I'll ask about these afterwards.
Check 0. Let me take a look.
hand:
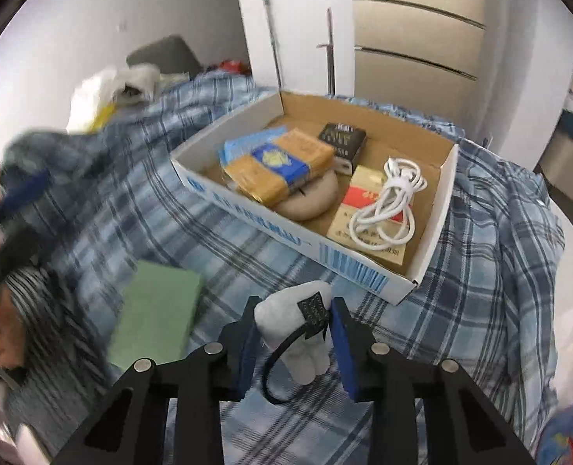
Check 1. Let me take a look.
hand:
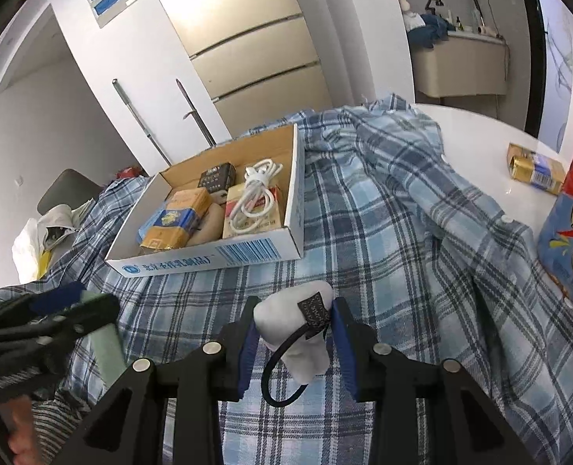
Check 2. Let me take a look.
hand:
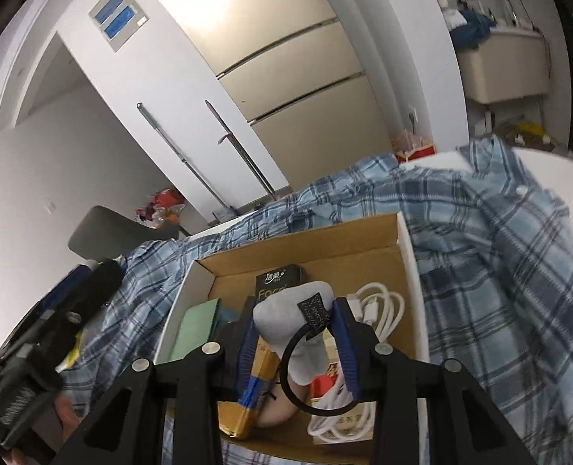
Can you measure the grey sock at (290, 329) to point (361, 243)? about 13.2 centimeters
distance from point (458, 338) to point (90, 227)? about 117.5 centimeters
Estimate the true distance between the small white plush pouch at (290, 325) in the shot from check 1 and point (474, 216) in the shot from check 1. about 14.1 centimeters
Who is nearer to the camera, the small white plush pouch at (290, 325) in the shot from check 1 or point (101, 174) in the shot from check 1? the small white plush pouch at (290, 325) in the shot from check 1
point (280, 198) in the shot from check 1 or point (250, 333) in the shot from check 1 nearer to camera point (250, 333) in the shot from check 1
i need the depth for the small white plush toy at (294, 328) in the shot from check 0 about 10.3 centimeters
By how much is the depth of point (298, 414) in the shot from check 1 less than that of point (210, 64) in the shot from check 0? 236.0 centimeters
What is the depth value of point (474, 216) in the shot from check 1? about 12.8 centimeters
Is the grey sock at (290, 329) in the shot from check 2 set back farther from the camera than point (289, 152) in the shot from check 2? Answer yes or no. no
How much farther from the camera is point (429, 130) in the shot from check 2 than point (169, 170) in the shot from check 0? 71.4 centimeters
